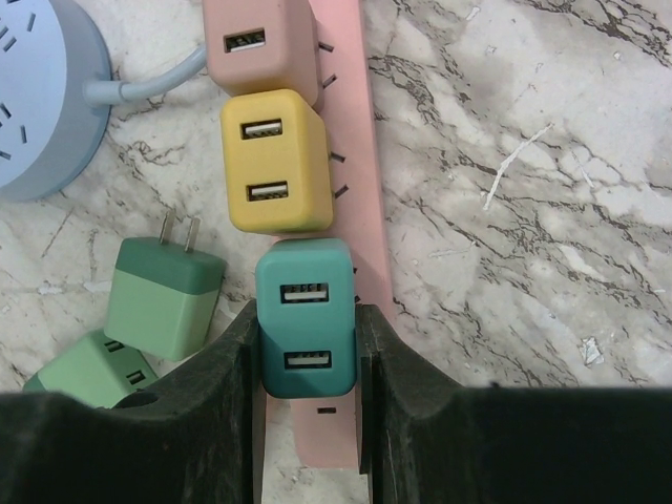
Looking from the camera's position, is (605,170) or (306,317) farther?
(605,170)

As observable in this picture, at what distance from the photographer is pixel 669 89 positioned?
175 millimetres

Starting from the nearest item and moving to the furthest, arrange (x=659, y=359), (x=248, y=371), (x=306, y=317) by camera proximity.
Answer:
(x=248, y=371)
(x=306, y=317)
(x=659, y=359)

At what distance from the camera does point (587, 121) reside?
0.181 metres

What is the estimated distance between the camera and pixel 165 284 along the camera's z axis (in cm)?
19.0

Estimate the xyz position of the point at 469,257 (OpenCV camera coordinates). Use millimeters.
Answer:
(56, 2, 192)

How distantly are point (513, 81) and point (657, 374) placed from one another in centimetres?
13.1

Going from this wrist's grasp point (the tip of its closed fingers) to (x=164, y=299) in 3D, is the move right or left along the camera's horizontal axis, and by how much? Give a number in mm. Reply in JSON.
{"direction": "left", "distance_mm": 65}

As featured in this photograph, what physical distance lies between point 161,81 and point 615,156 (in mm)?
190

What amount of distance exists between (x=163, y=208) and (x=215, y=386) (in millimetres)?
158

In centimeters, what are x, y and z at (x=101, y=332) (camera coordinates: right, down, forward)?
(-10.9, 3.7, 21.0)

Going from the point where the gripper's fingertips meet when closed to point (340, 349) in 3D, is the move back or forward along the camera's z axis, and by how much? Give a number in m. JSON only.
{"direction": "back", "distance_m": 0.031}

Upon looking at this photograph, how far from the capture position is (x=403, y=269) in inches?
7.75

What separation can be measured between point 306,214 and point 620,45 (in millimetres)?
148

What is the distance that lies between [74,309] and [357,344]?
0.610ft

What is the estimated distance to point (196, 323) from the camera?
0.197 meters

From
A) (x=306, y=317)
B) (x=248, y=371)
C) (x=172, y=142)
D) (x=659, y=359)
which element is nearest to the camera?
(x=248, y=371)

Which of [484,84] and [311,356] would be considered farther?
[484,84]

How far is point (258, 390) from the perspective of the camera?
0.100 m

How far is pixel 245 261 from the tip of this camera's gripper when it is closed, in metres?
0.073

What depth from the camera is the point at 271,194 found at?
132 mm

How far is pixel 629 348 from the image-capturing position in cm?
18.1

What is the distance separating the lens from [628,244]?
7.07 inches

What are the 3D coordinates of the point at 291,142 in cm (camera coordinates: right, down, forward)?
(-1.3, -3.1, 12.9)

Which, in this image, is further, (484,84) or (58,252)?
(58,252)

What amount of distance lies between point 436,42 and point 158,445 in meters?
0.190

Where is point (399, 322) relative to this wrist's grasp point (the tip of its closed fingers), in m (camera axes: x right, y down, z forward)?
(0.034, 0.012, 0.049)
